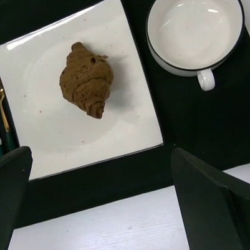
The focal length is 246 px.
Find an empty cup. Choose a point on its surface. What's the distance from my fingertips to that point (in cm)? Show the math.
Where the fingertips would meet: at (99, 153), depth ~ 14.9 cm
Empty cup: at (194, 23), depth ~ 30.6 cm
Forward = object depth - fingertip depth = 30.6 - 14.9 = 15.7 cm
Right of the fingertips ~ 11.3 cm
Down from the fingertips ~ -14.2 cm
Distance = sqrt(forward**2 + right**2 + down**2) = sqrt(15.7**2 + 11.3**2 + (-14.2)**2) = 24.0 cm
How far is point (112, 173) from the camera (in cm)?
34.8
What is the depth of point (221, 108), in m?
0.313
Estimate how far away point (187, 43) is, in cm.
31.5
